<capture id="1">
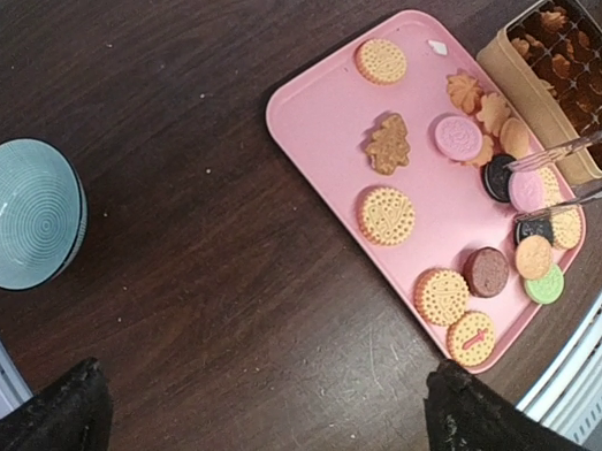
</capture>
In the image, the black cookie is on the right.
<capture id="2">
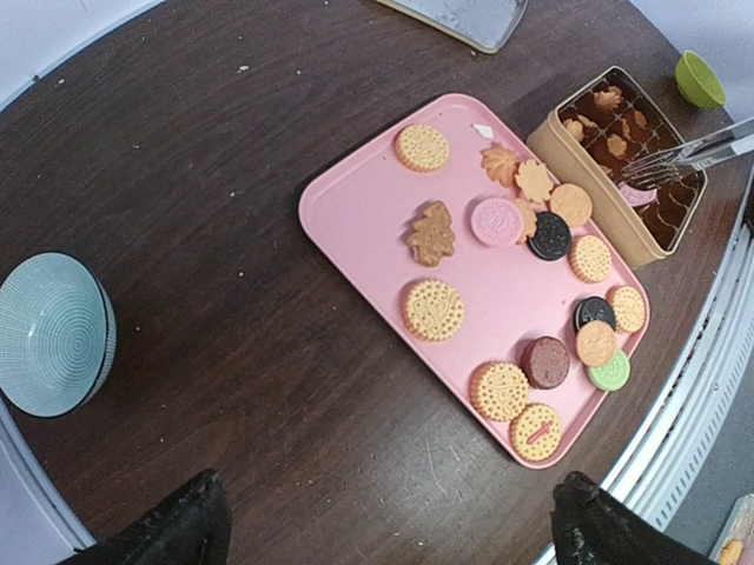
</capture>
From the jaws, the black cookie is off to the right as seen in the photo.
